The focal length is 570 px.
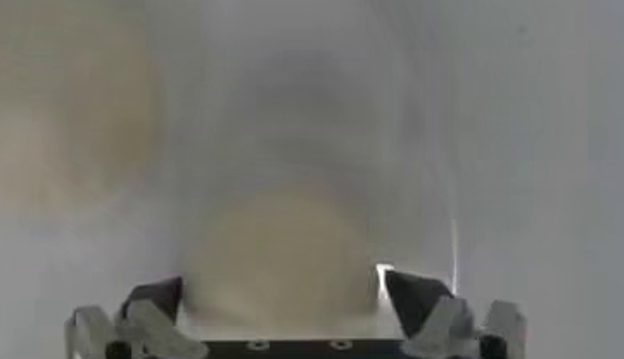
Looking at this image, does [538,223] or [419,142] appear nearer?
[419,142]

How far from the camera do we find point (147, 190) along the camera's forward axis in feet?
0.716

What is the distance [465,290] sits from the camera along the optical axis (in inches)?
10.95

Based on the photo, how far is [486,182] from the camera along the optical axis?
0.277 meters

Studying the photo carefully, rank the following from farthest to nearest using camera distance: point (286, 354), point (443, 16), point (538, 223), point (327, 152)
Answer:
point (538, 223)
point (443, 16)
point (327, 152)
point (286, 354)

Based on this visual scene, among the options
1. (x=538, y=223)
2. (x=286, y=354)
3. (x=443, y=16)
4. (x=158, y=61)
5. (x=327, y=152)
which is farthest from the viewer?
(x=538, y=223)

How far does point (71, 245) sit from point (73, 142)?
4.0 cm

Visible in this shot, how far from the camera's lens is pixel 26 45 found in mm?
196

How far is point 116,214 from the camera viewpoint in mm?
215

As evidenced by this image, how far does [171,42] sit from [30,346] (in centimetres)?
12.7

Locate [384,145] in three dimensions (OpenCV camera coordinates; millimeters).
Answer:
(28, -14, 232)

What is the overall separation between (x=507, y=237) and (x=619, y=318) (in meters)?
0.086

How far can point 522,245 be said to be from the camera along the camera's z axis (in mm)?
288

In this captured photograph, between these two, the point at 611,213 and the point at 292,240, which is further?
the point at 611,213

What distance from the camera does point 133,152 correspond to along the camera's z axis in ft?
0.704

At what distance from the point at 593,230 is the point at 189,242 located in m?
0.206

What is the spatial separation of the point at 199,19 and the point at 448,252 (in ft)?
0.463

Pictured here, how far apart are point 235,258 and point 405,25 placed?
0.127m

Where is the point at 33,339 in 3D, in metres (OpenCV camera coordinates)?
(-0.106, 0.061, 0.209)

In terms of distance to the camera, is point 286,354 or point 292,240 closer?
point 286,354

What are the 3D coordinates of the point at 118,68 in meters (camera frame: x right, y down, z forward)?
(-0.073, -0.042, 0.208)

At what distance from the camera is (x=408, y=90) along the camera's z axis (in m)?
0.226

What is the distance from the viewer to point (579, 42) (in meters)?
0.289
